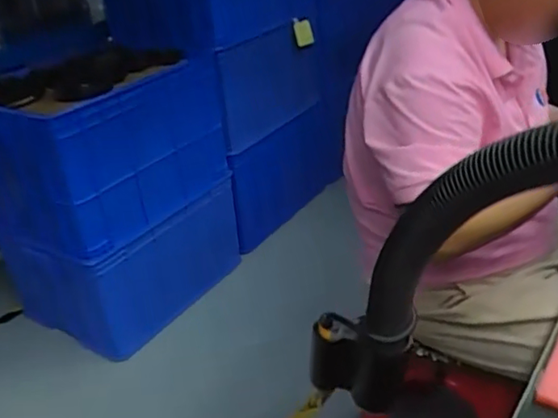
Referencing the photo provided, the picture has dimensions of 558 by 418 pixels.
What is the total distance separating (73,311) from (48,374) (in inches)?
7.67

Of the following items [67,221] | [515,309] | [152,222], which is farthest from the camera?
[152,222]

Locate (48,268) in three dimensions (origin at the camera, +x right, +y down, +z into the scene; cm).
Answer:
(-61.7, 15.9, 155.6)

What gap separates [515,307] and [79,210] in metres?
0.950

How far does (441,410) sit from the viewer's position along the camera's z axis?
3.436ft

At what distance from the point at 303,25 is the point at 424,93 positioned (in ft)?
3.769

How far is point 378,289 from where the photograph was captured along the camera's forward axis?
0.374 metres

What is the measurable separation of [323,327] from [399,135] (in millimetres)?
449

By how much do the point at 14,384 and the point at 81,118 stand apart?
0.838m

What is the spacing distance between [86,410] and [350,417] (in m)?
0.754

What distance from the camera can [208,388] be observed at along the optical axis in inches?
64.15

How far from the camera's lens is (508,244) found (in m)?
0.852

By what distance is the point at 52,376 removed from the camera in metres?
1.615

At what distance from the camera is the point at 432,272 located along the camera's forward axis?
86.1cm

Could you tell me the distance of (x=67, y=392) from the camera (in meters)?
1.604

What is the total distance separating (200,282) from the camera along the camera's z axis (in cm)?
172.5

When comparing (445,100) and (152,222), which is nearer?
(445,100)

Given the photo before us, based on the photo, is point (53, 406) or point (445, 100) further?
point (53, 406)

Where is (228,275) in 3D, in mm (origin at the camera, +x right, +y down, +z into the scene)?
(-158, 210, 1831)

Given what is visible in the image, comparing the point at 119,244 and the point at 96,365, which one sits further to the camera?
the point at 96,365

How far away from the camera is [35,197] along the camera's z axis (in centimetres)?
138.2

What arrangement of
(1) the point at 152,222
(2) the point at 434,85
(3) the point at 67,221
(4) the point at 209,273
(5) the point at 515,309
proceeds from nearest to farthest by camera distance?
(2) the point at 434,85 → (5) the point at 515,309 → (3) the point at 67,221 → (1) the point at 152,222 → (4) the point at 209,273

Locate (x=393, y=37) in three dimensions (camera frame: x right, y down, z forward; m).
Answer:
(0.148, -0.222, 0.754)
